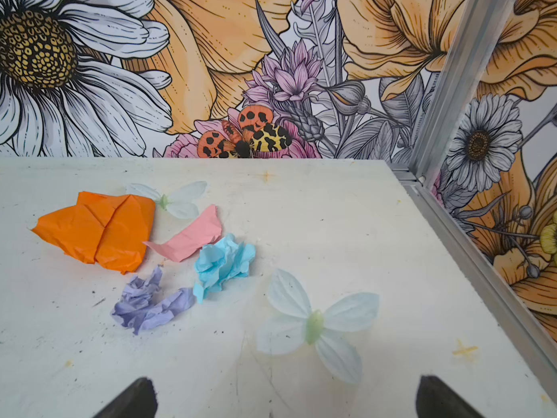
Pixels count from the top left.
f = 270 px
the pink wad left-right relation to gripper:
left
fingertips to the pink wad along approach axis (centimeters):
20.8
